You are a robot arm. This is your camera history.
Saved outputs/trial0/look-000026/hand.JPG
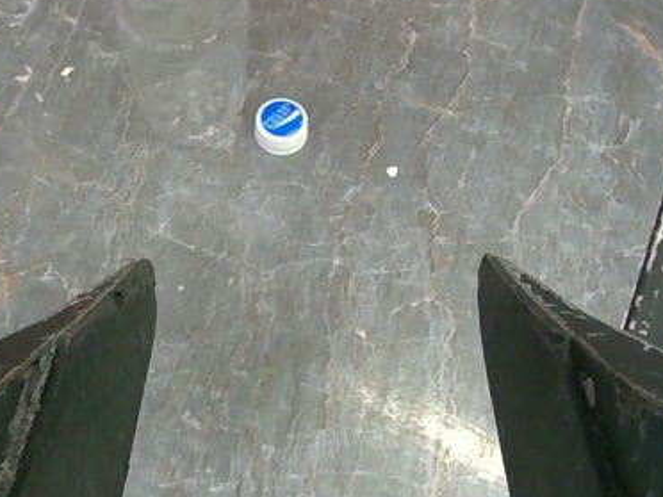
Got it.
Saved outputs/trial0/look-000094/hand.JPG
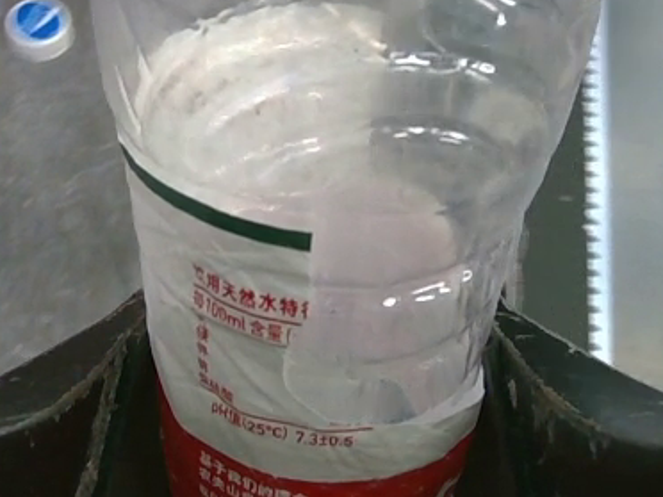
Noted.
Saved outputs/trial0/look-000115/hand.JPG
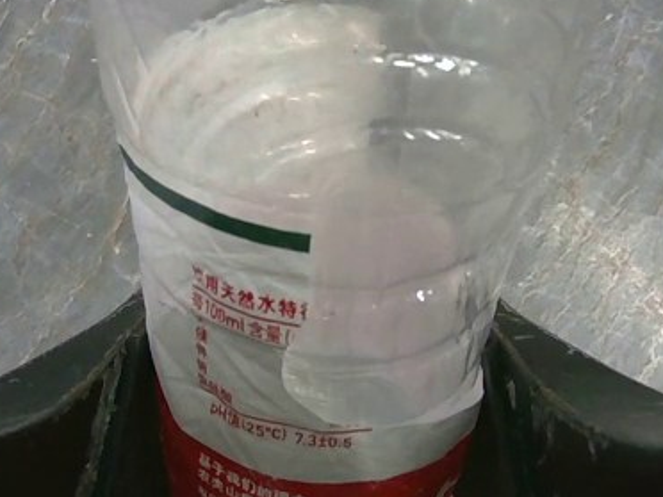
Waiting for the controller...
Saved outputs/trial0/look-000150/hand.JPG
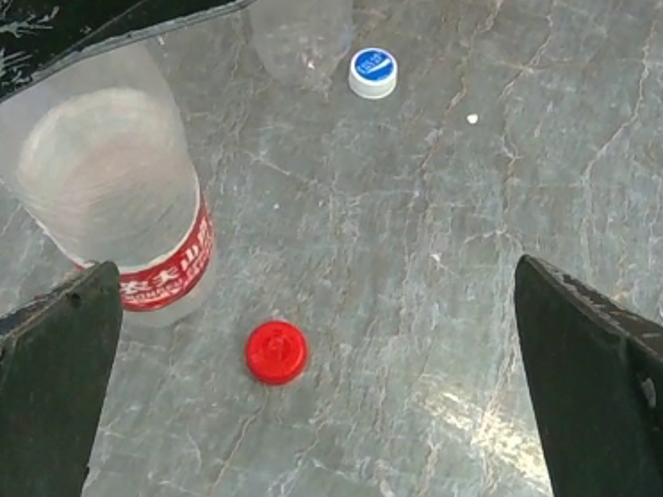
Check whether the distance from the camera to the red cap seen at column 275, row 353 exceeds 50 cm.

No.

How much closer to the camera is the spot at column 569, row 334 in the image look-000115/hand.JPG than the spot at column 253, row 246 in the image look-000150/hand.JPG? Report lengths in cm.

10 cm.

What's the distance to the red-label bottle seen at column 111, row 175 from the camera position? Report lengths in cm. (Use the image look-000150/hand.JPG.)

About 23 cm.

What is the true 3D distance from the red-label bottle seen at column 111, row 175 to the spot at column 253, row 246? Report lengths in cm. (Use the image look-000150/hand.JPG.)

About 17 cm.

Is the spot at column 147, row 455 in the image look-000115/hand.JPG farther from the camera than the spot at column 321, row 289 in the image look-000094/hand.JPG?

Yes.

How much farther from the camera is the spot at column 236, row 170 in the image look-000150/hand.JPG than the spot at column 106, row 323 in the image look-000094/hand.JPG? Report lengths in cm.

31 cm.

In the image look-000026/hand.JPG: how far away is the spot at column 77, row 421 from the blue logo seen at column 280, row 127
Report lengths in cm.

About 30 cm.

